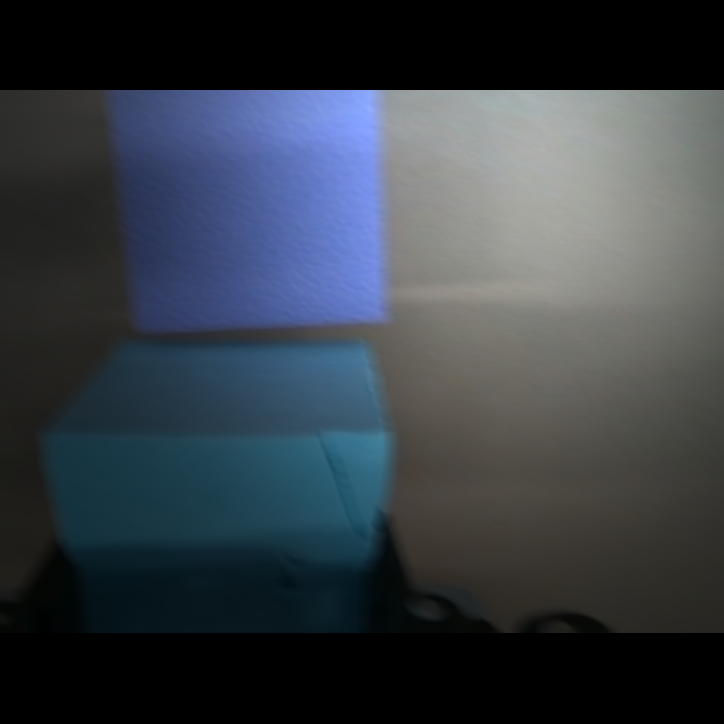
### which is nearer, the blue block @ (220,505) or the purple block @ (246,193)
The blue block, I think.

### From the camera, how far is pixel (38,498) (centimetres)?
The depth is 24.6 cm.

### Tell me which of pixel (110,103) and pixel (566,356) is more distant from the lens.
Pixel (566,356) is further.

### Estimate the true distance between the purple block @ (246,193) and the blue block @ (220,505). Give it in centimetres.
About 6.7 cm, straight-line.

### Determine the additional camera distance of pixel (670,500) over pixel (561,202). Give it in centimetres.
It's 3.5 cm deeper.

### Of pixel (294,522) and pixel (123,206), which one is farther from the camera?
Pixel (123,206) is further.

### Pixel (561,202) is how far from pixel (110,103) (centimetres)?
They're about 13.4 cm apart.

